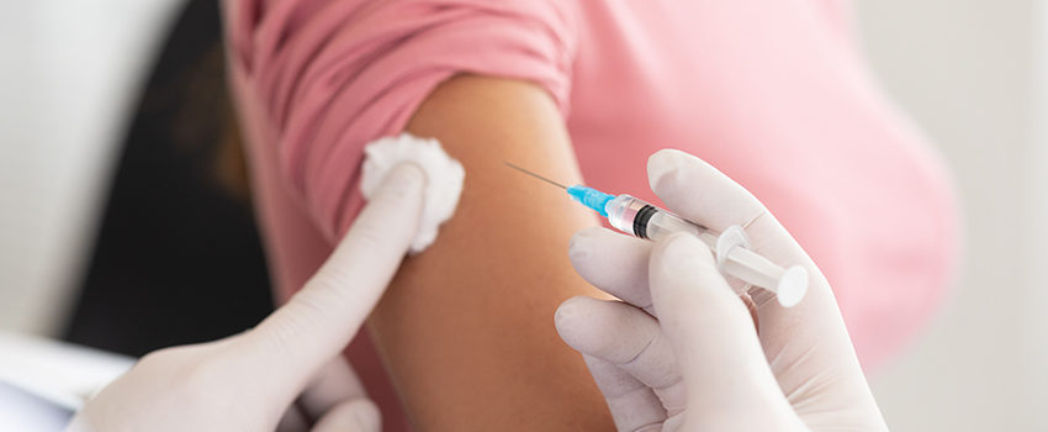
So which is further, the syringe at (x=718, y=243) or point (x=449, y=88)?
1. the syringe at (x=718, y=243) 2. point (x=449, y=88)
2. point (x=449, y=88)
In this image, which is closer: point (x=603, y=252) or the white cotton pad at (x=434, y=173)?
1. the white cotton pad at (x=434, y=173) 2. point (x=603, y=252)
2. point (x=603, y=252)
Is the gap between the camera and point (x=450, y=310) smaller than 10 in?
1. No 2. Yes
1. No
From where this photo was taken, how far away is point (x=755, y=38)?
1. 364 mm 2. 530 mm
2. 530 mm
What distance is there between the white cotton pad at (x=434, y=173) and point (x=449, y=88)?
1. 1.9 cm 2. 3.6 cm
2. 3.6 cm
